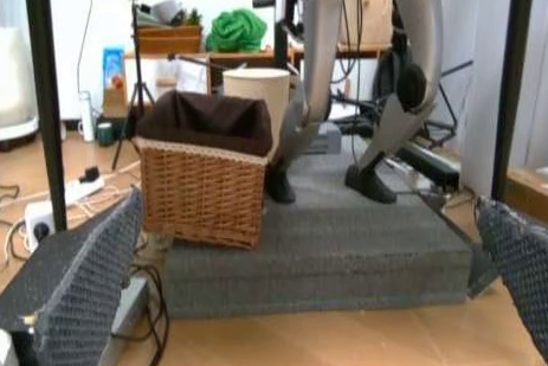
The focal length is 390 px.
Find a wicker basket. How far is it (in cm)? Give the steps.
Location: (204, 192)
Endpoints: (142, 186), (262, 202)
Size in pixels = sqrt((262 - 142)^2 + (202 - 186)^2) = 121 px
Real size ≈ 28.8 cm
Distance = focal length * real size / size in pixels = 390 * 28.8 / 121 = 92.8 cm
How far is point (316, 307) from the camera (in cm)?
94.8
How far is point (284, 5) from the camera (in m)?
1.092
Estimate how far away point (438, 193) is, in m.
1.320
